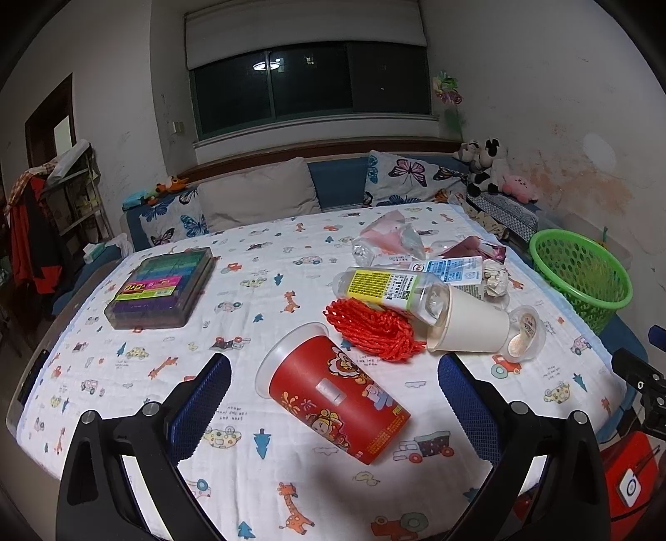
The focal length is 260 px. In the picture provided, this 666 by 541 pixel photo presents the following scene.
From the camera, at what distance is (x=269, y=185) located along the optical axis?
115.9 cm

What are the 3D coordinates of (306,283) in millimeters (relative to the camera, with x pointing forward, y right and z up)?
(416, -41, 1)

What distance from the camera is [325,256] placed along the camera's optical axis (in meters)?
0.48

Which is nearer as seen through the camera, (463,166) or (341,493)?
(341,493)

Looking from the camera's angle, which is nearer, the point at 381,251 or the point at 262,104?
the point at 381,251

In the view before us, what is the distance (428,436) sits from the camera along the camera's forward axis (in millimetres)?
194

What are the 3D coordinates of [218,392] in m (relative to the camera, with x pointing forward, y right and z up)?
(0.094, -0.048, -0.046)

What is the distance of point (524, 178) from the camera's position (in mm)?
1008

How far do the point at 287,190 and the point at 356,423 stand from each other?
118.3cm

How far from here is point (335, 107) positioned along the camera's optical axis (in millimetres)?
1770

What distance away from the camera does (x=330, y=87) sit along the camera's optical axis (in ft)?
5.47

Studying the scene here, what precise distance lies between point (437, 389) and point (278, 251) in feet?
1.31

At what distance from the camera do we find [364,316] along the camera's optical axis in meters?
0.26

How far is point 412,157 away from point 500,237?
0.69 m

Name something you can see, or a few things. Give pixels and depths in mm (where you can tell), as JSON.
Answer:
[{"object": "white paper cup", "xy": [470, 329], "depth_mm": 236}, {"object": "red cup", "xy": [337, 400], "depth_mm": 174}, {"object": "clear bottle", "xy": [391, 291]}, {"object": "clear lid cup", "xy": [525, 337]}]

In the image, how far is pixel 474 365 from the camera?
24.9 centimetres

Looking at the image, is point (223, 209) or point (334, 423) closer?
point (334, 423)

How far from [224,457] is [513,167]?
5.577ft
